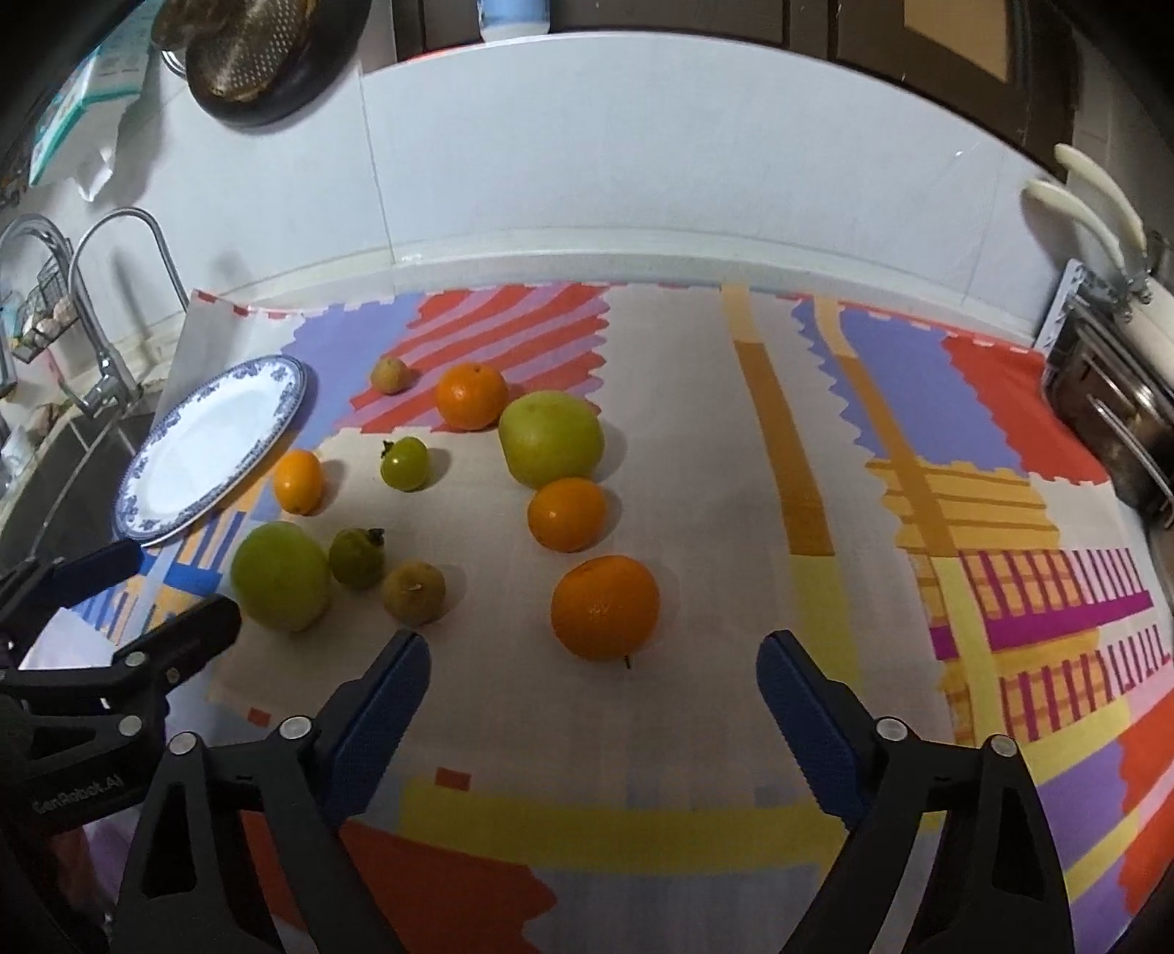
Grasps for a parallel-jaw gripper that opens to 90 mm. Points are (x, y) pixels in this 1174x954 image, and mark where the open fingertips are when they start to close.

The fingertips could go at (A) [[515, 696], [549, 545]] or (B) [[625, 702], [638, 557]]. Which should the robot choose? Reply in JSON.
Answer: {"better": "B", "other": "slips"}

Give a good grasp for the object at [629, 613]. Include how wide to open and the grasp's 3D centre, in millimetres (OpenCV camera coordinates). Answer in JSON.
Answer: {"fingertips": [[526, 622], [679, 621]], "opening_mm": 61, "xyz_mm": [4, 47, 175]}

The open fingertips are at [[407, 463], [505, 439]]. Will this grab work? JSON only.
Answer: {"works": false, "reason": "finger_hits_object"}

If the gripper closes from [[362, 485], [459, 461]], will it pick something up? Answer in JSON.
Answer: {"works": true}

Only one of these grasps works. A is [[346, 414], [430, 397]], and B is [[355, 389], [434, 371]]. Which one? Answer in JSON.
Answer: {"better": "B", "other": "misses"}

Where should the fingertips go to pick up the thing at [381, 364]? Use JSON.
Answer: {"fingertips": [[356, 391], [431, 375]]}

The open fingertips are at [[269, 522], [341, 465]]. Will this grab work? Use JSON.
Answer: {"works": true}

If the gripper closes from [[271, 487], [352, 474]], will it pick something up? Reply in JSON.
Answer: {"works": true}

